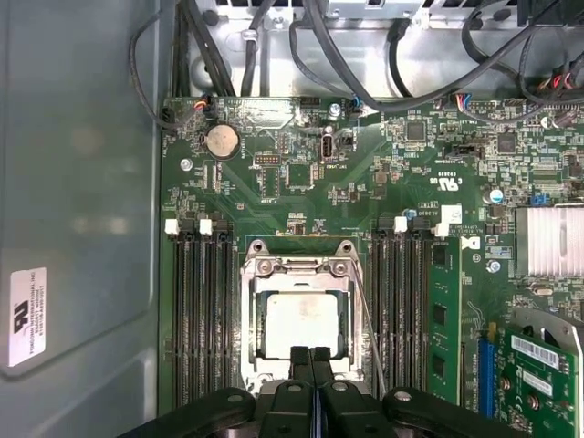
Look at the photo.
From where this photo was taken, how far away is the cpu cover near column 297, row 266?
222 millimeters
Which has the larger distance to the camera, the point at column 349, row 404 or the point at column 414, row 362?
the point at column 414, row 362
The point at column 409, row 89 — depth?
244 millimeters
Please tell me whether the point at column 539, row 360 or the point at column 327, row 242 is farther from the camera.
the point at column 327, row 242
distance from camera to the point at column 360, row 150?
230 millimeters
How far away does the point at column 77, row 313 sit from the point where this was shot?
146 millimeters
